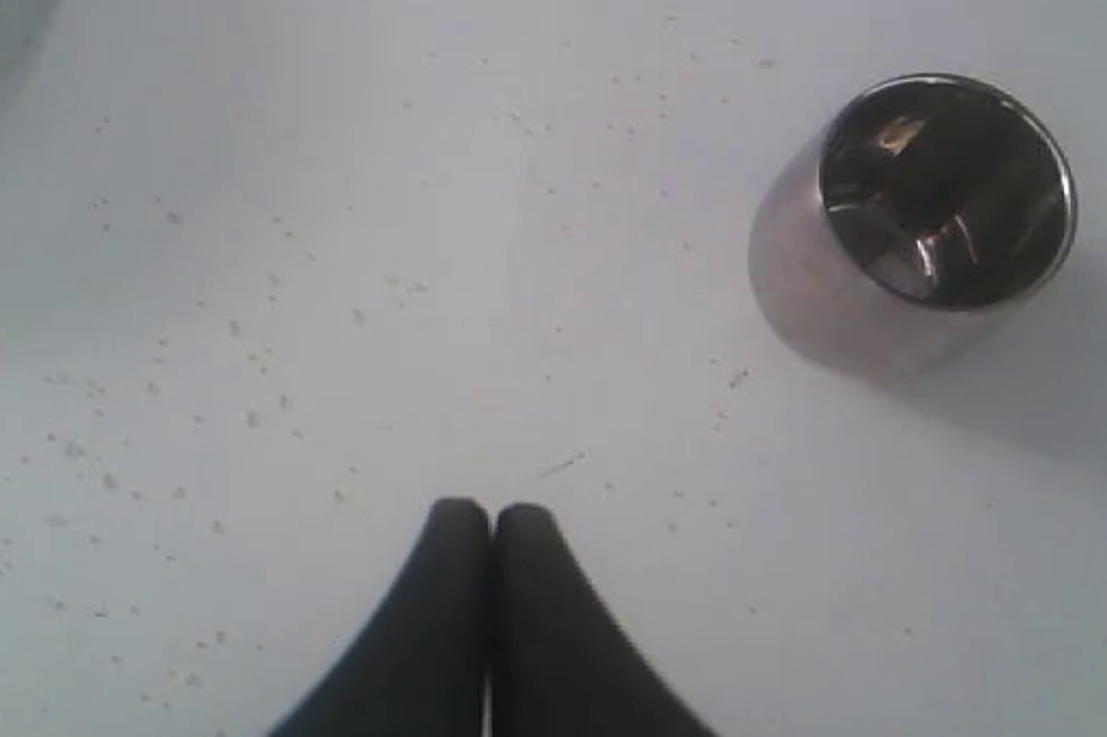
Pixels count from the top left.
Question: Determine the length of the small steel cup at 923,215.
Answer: I'd put the small steel cup at 923,215 at 9.4 centimetres.

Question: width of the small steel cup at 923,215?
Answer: Roughly 6.6 centimetres.

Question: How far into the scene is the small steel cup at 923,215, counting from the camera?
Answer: About 32.3 centimetres from the camera.

